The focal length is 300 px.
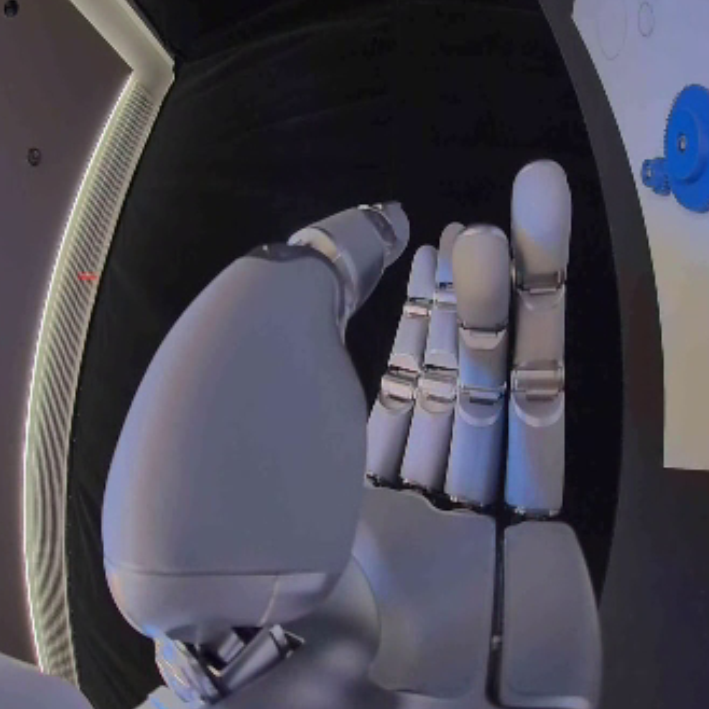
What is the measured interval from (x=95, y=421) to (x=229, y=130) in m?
1.07

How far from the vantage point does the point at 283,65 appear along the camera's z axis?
0.79 m

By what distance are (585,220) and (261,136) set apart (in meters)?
0.89

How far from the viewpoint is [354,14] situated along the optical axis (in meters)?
0.72

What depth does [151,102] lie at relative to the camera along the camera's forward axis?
3.418 feet

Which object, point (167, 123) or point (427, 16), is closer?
point (427, 16)

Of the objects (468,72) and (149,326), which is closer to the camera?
(468,72)

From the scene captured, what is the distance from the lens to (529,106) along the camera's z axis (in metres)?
0.53

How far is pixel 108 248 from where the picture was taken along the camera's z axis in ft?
3.33

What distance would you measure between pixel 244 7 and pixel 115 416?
152.0 cm

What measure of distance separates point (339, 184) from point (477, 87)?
1.354 ft

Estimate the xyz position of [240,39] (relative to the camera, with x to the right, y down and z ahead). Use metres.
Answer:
(-0.495, -1.092, 0.910)

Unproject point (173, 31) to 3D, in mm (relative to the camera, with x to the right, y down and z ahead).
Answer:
(-945, -1333, 952)

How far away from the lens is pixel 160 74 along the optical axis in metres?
1.04

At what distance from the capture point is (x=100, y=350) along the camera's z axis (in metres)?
0.95

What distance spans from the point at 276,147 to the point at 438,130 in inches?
18.09

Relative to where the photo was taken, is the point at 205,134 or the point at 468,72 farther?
the point at 205,134

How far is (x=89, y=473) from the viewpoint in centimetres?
90.7

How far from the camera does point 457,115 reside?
581mm

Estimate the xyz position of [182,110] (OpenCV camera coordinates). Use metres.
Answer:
(-0.763, -0.849, 0.965)

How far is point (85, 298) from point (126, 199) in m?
0.42
